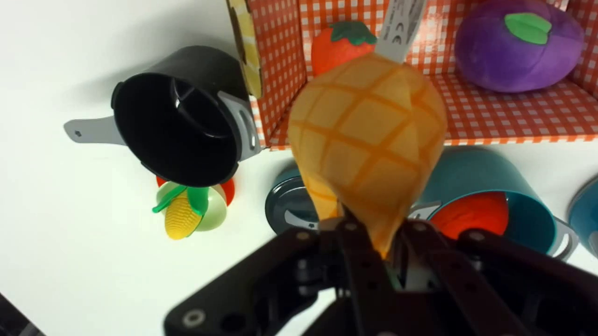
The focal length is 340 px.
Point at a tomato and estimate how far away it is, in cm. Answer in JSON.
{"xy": [336, 53], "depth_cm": 27.5}
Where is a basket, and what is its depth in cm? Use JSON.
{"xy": [518, 118], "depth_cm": 25.2}
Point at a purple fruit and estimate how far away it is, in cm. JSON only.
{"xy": [518, 46], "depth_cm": 23.8}
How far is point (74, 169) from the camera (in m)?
0.446
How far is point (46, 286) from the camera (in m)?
0.617
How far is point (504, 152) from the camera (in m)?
0.352
